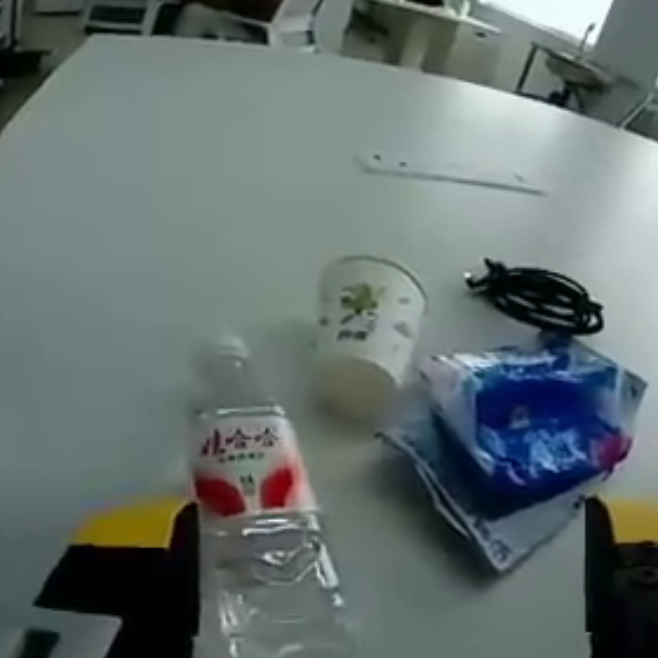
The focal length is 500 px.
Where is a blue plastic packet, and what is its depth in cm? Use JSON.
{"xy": [544, 417], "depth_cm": 30.2}
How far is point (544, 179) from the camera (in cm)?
74.2
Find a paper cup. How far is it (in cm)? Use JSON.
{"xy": [370, 294], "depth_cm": 29.3}
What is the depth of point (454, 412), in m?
0.272
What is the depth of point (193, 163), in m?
0.480
